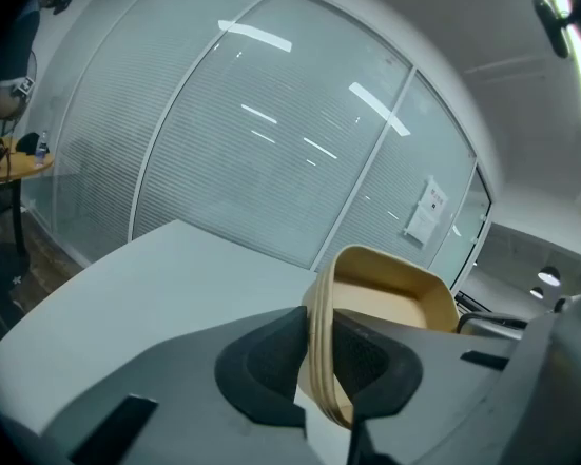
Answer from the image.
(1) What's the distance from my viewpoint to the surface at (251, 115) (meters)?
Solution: about 0.673 meters
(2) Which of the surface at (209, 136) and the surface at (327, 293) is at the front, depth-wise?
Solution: the surface at (327, 293)
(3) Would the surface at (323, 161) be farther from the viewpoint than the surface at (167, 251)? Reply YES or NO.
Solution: YES
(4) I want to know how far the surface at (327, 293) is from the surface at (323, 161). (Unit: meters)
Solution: about 0.813 meters
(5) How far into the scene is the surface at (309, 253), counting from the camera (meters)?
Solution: about 0.926 meters
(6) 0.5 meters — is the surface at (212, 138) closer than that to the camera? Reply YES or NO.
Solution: NO
